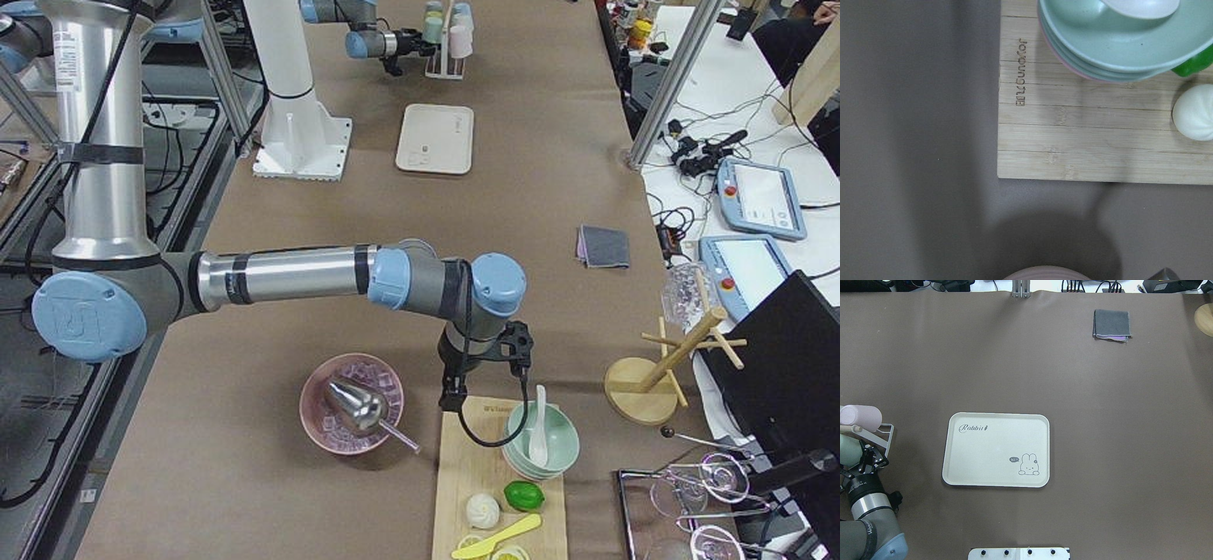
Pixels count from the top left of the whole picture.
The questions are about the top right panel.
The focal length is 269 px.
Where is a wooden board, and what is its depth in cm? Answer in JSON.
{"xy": [1073, 134], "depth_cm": 30.5}
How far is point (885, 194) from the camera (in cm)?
32.5
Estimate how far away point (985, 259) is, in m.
0.34
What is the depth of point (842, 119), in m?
0.31
